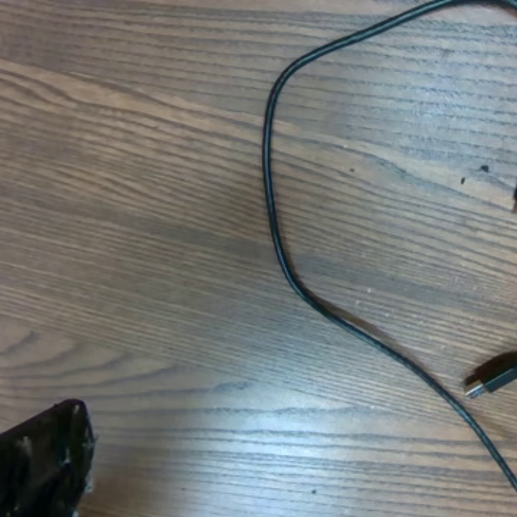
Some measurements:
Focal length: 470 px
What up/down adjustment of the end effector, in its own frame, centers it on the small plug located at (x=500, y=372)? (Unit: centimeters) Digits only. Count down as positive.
12.2
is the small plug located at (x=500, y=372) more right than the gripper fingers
Yes.
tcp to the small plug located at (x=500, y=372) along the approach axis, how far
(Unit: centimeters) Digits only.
16.4
